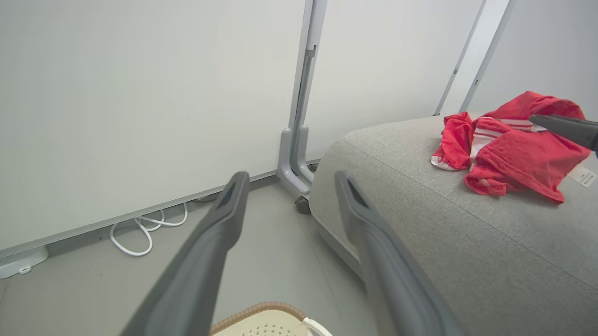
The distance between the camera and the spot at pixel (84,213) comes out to fifty centimetres.
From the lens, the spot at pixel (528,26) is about one hundred one centimetres away.
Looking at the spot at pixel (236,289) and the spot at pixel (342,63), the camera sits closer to the spot at pixel (236,289).
